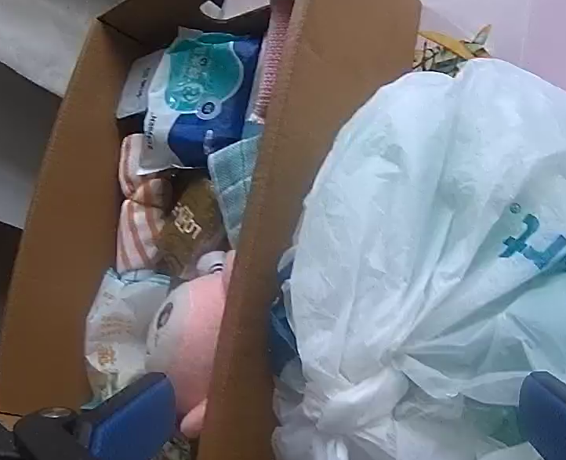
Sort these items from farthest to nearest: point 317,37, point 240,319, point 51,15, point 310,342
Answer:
point 51,15 > point 317,37 > point 240,319 > point 310,342

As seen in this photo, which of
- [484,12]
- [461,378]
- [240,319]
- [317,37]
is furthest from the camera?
[484,12]

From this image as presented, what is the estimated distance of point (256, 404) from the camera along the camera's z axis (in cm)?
26.5

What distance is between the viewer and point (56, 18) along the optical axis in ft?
2.710

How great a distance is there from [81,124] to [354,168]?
1.152ft

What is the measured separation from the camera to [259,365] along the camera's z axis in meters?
0.267

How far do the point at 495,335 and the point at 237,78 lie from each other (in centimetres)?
33.9

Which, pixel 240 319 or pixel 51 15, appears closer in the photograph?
pixel 240 319

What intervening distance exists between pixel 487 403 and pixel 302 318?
0.071 metres

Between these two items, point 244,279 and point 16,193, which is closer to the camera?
point 244,279

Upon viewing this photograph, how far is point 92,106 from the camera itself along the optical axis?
1.645ft

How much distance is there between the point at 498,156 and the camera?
193 millimetres

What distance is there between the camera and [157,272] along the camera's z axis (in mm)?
480

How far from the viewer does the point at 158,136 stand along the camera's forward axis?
44.5 centimetres

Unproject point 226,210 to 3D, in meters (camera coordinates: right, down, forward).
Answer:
(-0.039, -0.014, 0.409)

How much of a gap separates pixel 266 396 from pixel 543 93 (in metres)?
0.182

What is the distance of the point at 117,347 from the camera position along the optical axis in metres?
0.455

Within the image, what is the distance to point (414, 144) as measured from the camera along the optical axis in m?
0.208

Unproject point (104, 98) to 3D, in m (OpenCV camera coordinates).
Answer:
(-0.164, -0.119, 0.510)

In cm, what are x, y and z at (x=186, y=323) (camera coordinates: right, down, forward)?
(-5.8, 5.5, 34.5)

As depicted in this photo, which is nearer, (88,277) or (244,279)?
(244,279)

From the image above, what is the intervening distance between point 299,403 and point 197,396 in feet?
0.355

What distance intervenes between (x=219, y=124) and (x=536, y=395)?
1.192 feet
